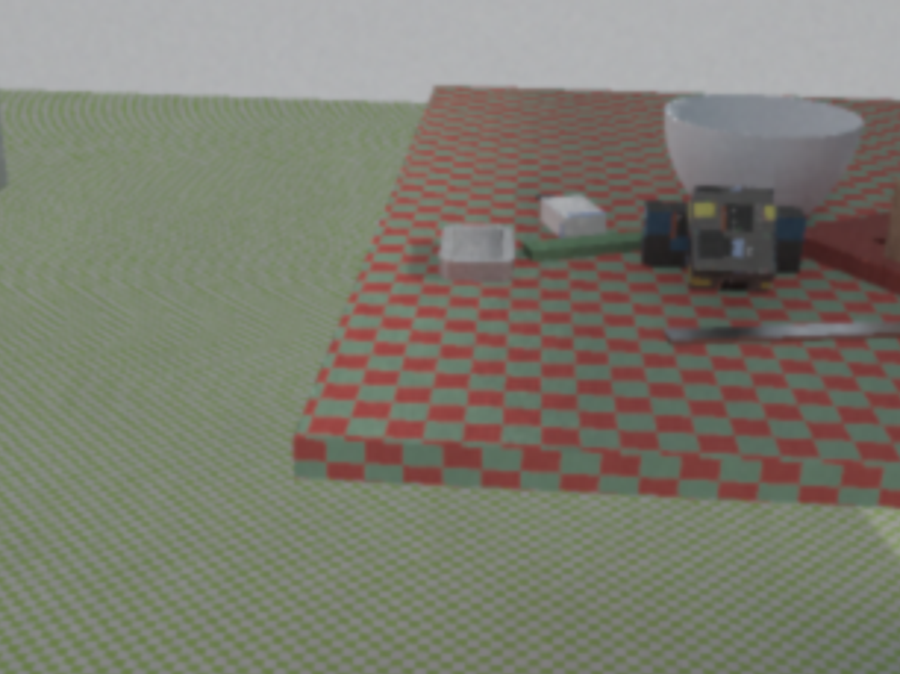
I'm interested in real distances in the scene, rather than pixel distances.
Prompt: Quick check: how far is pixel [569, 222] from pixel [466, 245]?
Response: 100 mm

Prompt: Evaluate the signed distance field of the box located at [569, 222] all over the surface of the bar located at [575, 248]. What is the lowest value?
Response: 19 mm

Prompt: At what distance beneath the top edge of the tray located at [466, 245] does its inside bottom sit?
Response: 8 mm

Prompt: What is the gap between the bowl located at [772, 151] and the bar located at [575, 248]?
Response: 71 mm

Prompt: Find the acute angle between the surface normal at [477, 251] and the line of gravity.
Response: 3°

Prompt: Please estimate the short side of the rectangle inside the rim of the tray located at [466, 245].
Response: 42 mm

